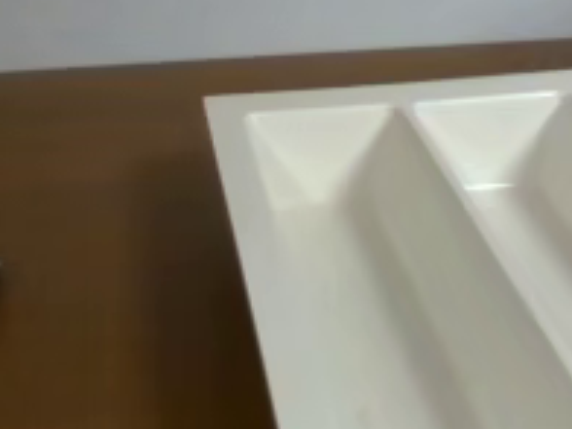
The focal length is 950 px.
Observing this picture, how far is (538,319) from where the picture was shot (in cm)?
33.1

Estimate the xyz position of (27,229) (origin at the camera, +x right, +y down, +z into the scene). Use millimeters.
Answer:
(-127, 7, 455)

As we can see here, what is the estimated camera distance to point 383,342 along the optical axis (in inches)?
15.81

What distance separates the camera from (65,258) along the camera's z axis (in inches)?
17.21

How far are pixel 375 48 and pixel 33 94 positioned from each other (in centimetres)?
22.8

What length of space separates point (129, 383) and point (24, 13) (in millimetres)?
312

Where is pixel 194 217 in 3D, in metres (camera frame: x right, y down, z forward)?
(-0.047, 0.001, 0.470)

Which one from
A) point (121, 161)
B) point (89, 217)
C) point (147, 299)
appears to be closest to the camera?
point (147, 299)

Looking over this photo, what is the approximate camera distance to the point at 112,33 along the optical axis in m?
0.606

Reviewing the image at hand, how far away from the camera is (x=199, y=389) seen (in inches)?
14.50

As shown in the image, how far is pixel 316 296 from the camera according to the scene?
0.426 meters

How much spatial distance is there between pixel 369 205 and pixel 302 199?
32 millimetres

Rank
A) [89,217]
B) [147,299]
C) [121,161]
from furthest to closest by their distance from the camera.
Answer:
[121,161]
[89,217]
[147,299]

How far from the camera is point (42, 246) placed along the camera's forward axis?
0.443 m

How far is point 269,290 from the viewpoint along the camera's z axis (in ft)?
1.095

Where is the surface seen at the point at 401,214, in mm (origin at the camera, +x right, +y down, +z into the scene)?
(51, 0, 444)

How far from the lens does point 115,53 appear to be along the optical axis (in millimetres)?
613

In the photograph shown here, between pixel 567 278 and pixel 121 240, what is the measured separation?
0.669 ft

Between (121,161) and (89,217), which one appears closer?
(89,217)

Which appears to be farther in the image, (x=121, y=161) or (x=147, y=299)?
(x=121, y=161)

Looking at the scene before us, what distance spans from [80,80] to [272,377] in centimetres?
35.6

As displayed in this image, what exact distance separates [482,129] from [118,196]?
184 mm
